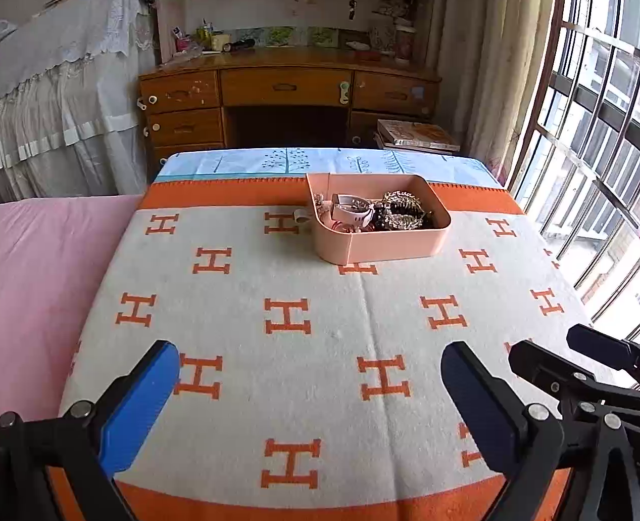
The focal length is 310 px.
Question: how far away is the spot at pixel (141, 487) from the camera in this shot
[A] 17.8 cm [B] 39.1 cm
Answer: [A]

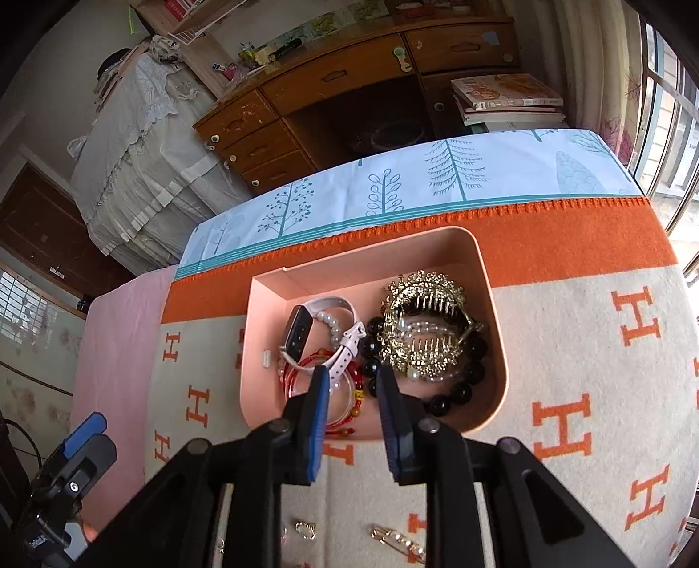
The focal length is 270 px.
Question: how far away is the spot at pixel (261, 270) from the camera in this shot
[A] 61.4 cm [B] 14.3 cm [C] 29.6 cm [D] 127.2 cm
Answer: [C]

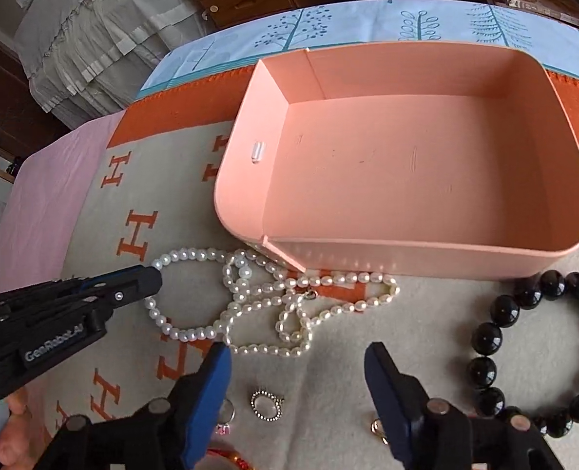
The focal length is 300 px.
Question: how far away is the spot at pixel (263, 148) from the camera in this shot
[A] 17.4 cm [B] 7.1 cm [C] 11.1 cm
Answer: [A]

